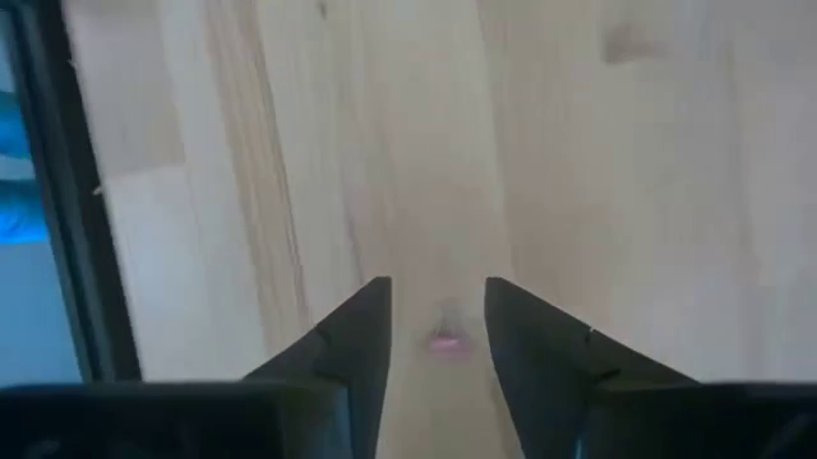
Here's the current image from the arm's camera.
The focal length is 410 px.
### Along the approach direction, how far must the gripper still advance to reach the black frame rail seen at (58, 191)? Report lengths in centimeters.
approx. 7.5 cm

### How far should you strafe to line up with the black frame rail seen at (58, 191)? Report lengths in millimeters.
165 mm left

